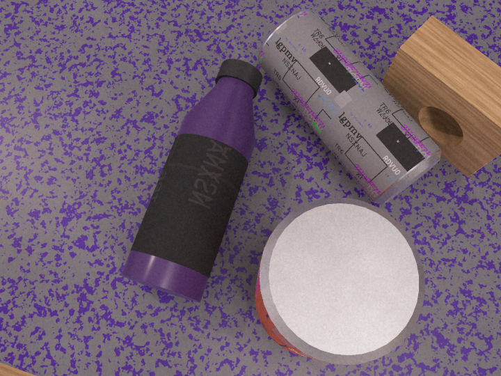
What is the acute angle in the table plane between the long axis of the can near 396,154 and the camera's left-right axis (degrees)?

54 deg.

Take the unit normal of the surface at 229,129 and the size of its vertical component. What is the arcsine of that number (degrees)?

68 deg.

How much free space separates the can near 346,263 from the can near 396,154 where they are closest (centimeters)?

3.3 cm.

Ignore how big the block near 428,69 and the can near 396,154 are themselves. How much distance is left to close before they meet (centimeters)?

0.6 cm.

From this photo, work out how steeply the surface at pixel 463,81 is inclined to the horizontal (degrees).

0 deg.

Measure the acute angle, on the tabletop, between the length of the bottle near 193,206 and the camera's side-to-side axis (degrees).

72 deg.

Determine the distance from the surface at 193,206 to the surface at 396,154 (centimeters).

12.5 cm.

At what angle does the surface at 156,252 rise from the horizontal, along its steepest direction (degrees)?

12 deg.

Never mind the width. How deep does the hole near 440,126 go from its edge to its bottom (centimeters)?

1.7 cm.

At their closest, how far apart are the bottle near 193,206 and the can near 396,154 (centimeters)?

0.6 cm.

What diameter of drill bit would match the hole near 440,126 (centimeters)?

3.4 cm.

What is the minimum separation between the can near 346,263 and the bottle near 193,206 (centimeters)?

2.8 cm.

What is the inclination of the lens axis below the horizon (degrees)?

73 deg.

